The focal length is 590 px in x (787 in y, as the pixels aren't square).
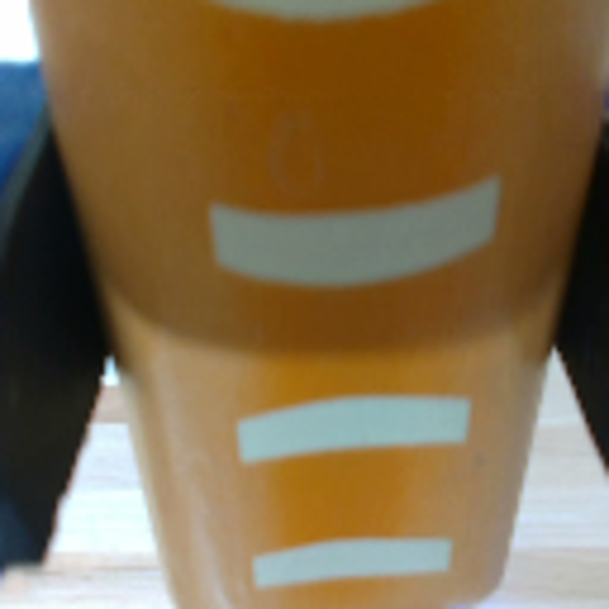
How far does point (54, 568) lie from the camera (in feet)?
1.293

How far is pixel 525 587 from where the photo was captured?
365mm

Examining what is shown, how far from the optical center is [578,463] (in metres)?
0.325

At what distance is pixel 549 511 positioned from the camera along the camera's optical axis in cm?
33.9

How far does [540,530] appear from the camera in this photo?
0.346 m

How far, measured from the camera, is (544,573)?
361 millimetres

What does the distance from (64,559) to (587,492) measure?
327 mm

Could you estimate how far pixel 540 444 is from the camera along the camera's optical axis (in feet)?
1.045

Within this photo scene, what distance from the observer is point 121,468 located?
362mm

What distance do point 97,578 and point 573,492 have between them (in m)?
0.298

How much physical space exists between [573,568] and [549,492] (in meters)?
0.055

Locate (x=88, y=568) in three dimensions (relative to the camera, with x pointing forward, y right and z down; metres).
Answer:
(0.389, -0.143, 0.131)

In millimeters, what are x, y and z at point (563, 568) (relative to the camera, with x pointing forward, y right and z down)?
(359, 156, 120)
